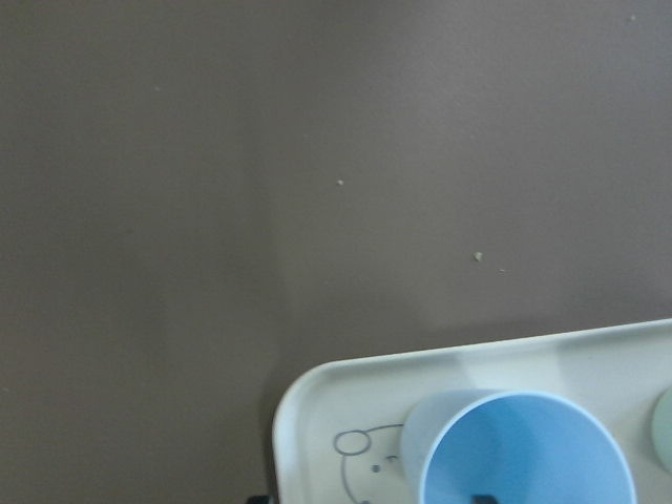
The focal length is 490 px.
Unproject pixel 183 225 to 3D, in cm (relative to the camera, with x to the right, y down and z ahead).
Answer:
(-8.2, -1.6, 26.0)

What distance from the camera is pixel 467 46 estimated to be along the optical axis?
0.939 ft

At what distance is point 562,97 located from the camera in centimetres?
28.8

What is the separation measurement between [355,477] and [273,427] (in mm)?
49

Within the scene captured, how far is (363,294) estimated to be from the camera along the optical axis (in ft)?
0.869

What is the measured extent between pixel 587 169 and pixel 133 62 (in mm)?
264

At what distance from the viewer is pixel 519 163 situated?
0.281 metres

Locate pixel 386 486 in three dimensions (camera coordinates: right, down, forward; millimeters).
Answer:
(26, 120, 252)

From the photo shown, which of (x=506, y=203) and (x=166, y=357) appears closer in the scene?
(x=166, y=357)

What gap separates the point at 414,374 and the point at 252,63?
0.193 meters

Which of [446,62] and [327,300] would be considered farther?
[446,62]

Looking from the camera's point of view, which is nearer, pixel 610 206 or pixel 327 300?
pixel 327 300

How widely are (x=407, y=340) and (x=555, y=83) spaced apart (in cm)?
17.6

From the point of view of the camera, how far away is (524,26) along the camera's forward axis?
0.955 feet

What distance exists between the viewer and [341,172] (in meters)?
0.271

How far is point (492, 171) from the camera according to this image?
279 mm

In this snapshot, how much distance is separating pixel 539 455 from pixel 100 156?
27.7cm

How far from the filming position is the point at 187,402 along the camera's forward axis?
250mm

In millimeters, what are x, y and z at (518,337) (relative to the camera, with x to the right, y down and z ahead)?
(100, 45, 269)

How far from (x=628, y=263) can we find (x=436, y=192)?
119 mm

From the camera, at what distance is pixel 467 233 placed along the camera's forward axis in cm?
27.4
